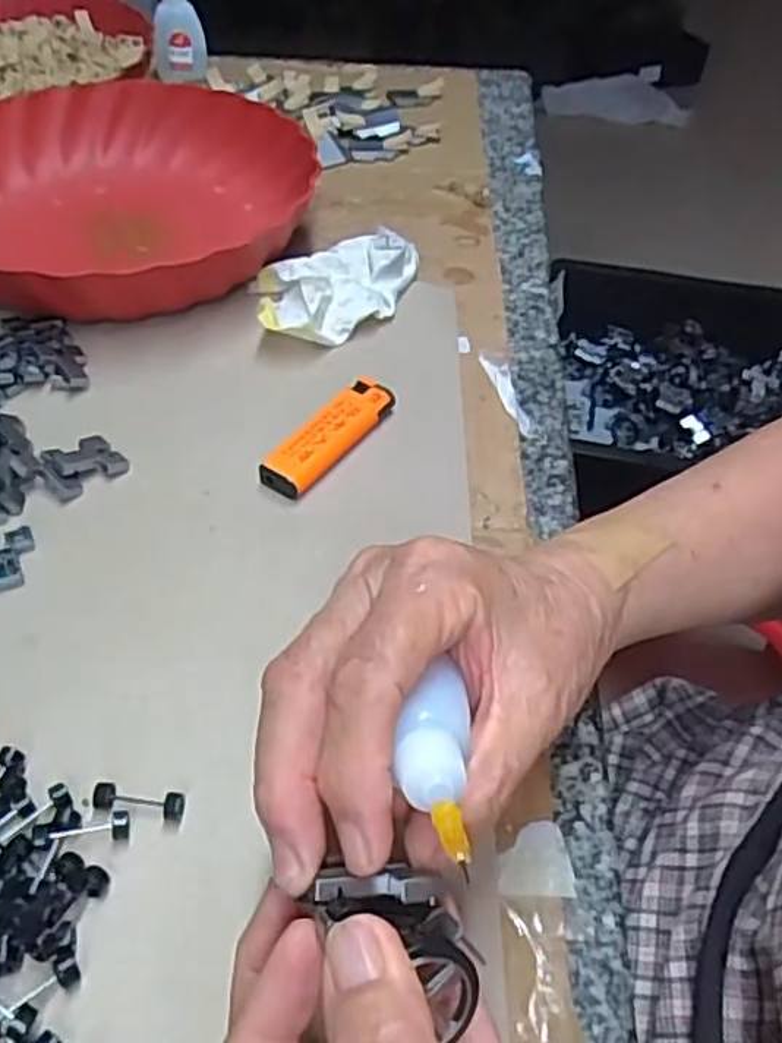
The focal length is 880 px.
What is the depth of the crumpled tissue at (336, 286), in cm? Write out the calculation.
Opposite edges: (258, 316), (419, 263)
Physical size ≈ 9.8 cm
Size in the image = sqrt((419 - 258)^2 + (316 - 263)^2) = 169 px
Distance = focal length * physical size / size in the image = 880 * 9.8 / 169 = 51.0 cm
